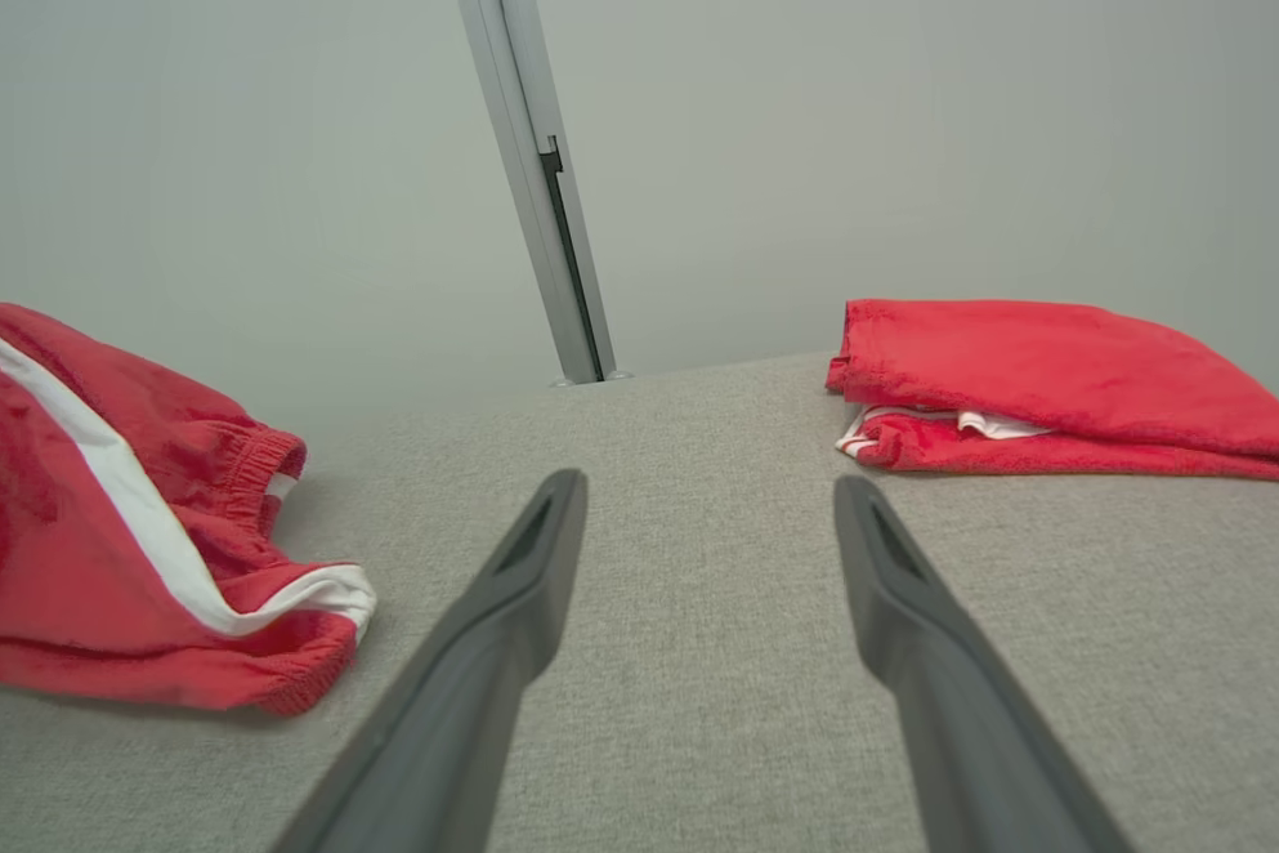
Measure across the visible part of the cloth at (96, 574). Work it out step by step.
Real size ~ 14.4 cm
Edge pixels: (63, 693), (156, 365)
Size in the image = sqrt((156 - 63)**2 + (693 - 365)**2) = 341 px
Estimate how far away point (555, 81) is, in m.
0.589
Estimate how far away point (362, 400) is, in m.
0.753
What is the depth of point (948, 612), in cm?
7.8
